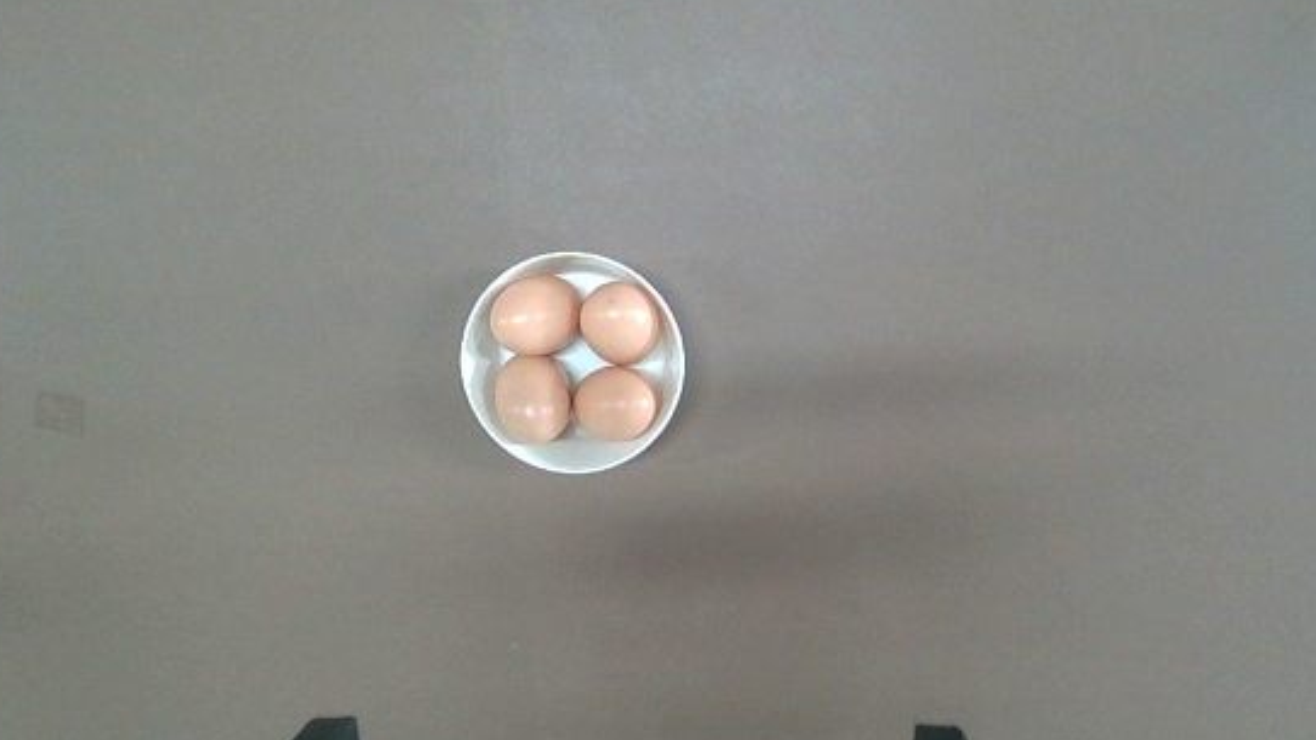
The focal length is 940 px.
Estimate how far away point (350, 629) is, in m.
0.580
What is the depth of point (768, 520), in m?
0.565
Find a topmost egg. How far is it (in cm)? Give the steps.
Location: (537, 309)
Edges: (491, 315), (579, 315)
Size in the image = 579 - 491 = 88 px
Real size ≈ 4.6 cm
Depth = focal length · real size / size in the image = 940 · 4.6 / 88 = 49.1 cm
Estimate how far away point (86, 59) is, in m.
0.517
